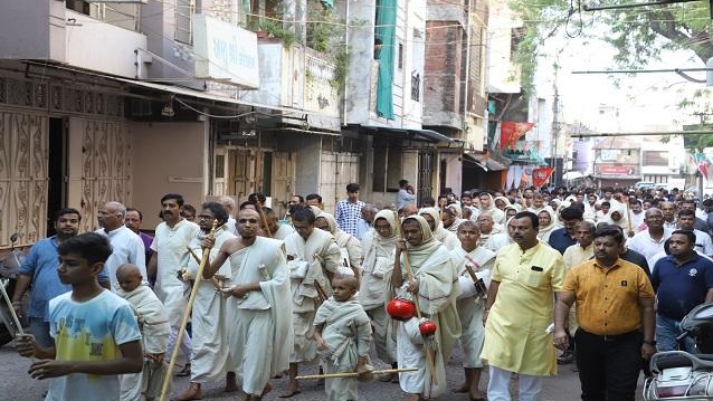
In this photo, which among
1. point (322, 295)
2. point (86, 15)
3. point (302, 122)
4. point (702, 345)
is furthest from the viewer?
point (302, 122)

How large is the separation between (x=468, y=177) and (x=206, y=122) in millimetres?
26923

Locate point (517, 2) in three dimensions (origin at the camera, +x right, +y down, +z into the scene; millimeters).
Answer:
(6012, -7364, 33811)

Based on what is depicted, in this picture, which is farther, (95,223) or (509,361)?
(95,223)

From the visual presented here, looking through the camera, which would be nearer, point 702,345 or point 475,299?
point 702,345

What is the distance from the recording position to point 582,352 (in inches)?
253

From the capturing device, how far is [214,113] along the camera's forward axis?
16.2m

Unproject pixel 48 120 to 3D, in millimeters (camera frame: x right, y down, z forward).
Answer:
(-4421, -1156, 13063)

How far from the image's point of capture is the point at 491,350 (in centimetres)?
684

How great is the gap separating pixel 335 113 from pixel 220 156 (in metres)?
5.28

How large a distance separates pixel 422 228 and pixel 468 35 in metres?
25.1

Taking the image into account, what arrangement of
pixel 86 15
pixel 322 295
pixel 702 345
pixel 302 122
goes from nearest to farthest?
pixel 702 345
pixel 322 295
pixel 86 15
pixel 302 122

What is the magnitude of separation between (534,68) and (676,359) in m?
32.3

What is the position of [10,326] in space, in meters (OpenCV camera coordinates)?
(-3.31, 1.21, 8.70)

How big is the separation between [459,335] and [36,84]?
7.47 metres

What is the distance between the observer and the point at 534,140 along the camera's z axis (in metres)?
53.0

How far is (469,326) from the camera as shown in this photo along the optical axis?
28.5ft

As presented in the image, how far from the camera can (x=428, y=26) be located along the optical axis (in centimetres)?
3098

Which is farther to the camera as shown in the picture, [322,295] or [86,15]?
[86,15]

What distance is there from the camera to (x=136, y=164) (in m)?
15.9

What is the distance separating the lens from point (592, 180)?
75.9 m

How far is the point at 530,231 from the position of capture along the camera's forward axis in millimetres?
6900

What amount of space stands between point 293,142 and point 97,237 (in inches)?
666
